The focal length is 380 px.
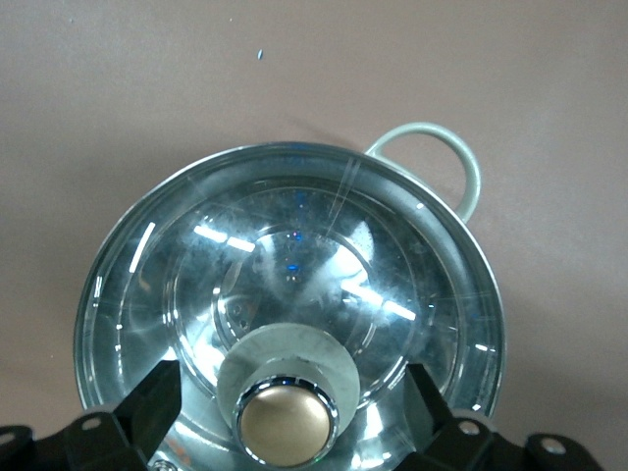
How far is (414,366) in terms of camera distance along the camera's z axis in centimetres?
14.6

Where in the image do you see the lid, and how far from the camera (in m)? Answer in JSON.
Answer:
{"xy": [295, 294], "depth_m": 0.293}

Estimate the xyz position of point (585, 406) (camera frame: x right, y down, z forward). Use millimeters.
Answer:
(260, 162, 365)

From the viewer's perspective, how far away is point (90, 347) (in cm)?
21.0

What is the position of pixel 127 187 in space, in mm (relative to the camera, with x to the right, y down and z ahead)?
(-164, -45, 327)

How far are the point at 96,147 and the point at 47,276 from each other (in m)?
0.12

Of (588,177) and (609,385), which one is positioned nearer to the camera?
(588,177)

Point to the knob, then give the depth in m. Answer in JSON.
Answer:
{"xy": [287, 422], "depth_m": 0.152}

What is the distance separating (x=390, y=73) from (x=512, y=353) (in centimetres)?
27.9

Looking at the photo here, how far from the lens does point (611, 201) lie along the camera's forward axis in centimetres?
33.7

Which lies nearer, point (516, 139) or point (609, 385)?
point (516, 139)

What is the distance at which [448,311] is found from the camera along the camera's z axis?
23.2cm

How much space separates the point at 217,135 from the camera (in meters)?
0.32

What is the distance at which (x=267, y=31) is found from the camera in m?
0.31

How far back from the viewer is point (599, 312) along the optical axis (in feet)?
1.16

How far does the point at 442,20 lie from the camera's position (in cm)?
31.2

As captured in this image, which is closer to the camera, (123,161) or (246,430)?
(246,430)

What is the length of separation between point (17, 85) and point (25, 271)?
0.16 m

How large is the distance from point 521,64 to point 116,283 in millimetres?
350
